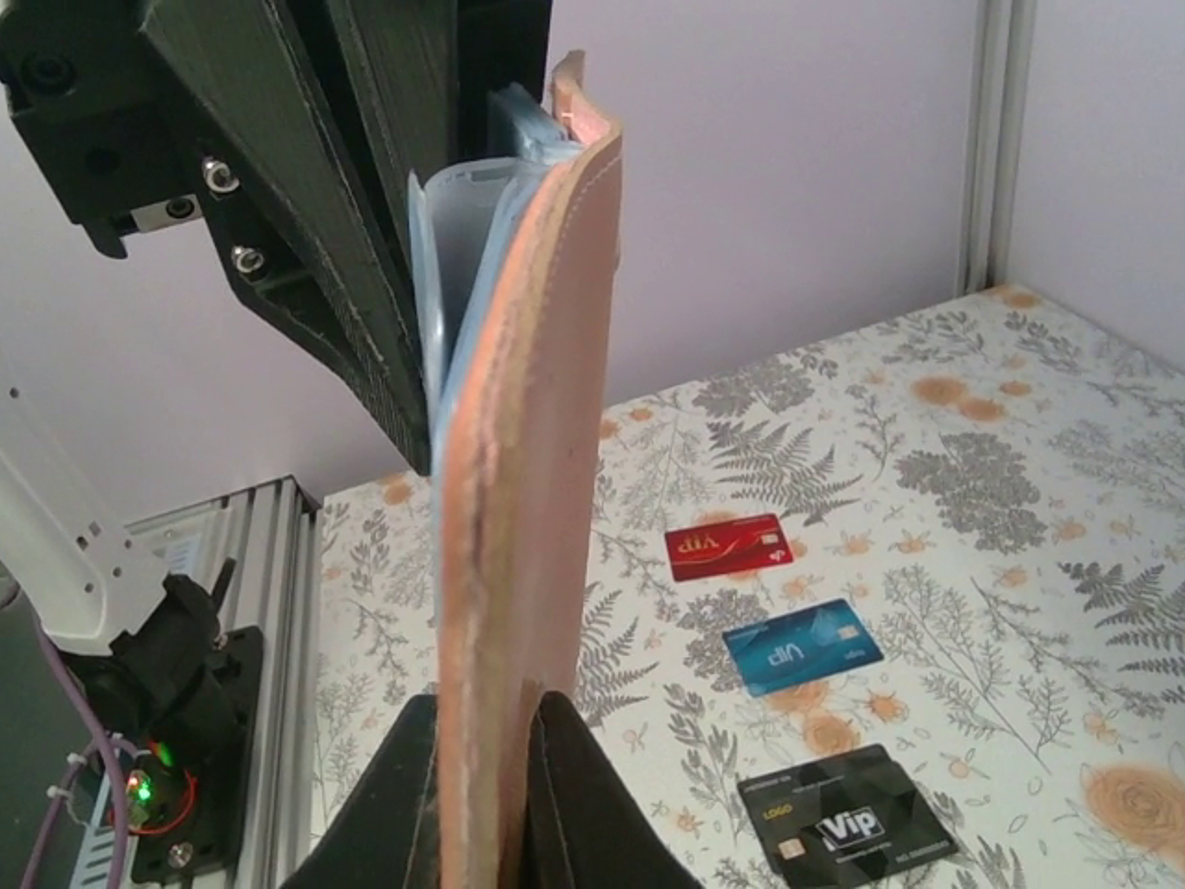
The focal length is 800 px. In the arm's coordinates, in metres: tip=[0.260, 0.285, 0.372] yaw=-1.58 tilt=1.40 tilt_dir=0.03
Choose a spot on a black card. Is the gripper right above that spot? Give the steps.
Black card: pixel (847, 825)
Where the gripper would land: below the picture
Gap right in the picture ~ 0.101 m
Gap up in the picture ~ 0.171 m
Picture right, in the arm's axes = (cos(yaw), sin(yaw)) = (cos(-1.58), sin(-1.58)) = (-0.009, -1.000)
Picture up, in the arm's axes = (-sin(yaw), cos(yaw)) = (1.000, -0.009)
Move = gap right * picture right + gap up * picture up = 0.101 * (-0.009, -1.000) + 0.171 * (1.000, -0.009) = (0.170, -0.103) m
Target = tip + move = (0.260, 0.285) + (0.170, -0.103) = (0.430, 0.182) m
Distance to move = sqrt(0.170**2 + (-0.103)**2) = 0.199 m
Lined up (within 0.02 m)? 0.199 >= 0.02, so no
